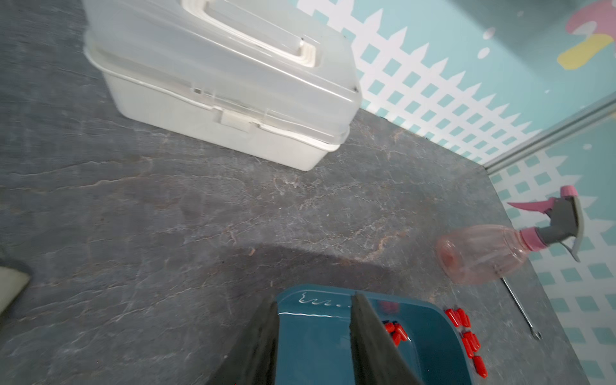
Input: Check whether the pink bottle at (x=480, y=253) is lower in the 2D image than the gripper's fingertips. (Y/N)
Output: N.
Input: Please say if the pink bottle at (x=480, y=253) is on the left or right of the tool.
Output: Confirmed: right.
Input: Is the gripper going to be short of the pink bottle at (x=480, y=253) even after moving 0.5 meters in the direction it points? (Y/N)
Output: N
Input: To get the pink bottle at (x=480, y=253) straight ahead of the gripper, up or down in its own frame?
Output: Move the gripper down.
